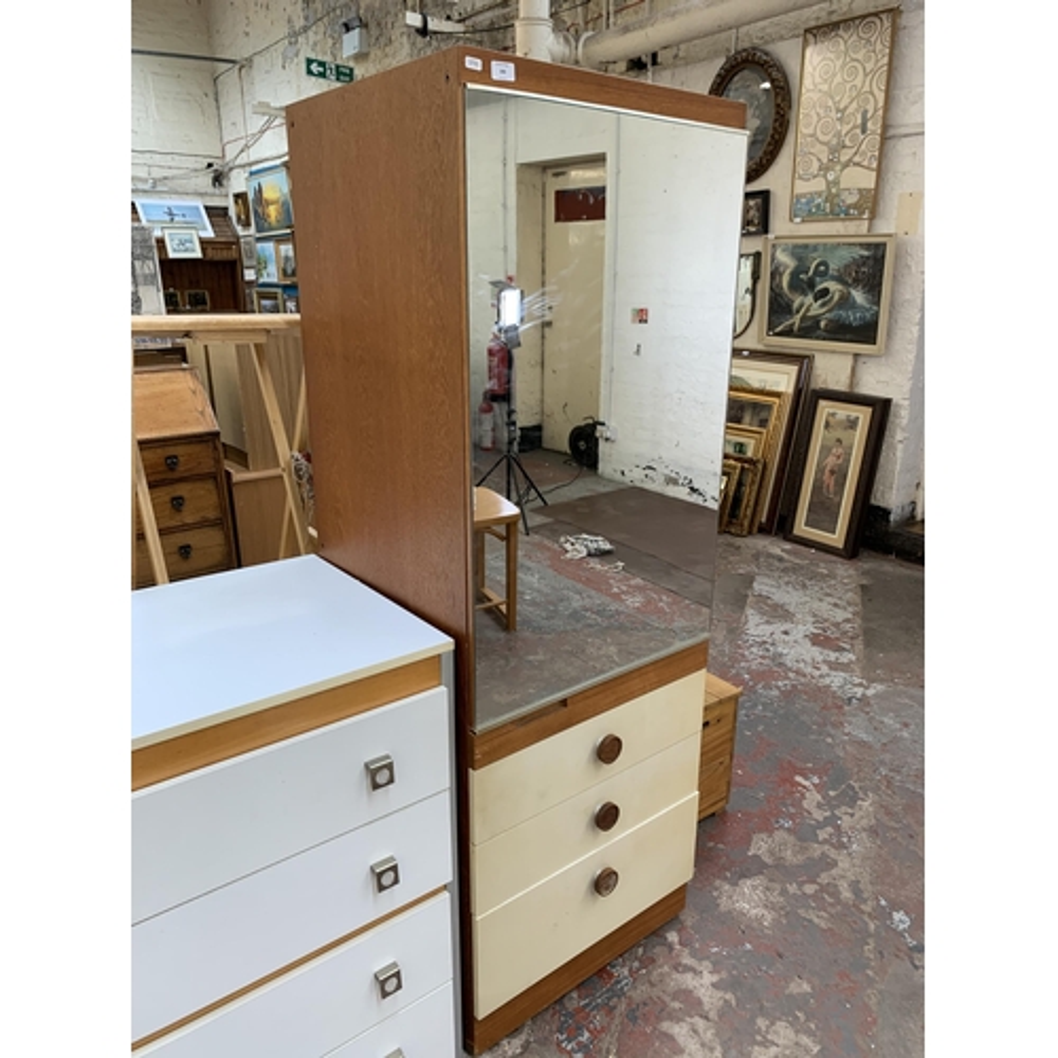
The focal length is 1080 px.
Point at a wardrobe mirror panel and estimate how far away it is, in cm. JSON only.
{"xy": [593, 386], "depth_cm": 221.4}
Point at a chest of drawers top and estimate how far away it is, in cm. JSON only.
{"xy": [259, 644], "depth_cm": 171.9}
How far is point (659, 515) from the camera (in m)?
2.365
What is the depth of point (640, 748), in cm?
209.3
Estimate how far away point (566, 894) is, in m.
2.050
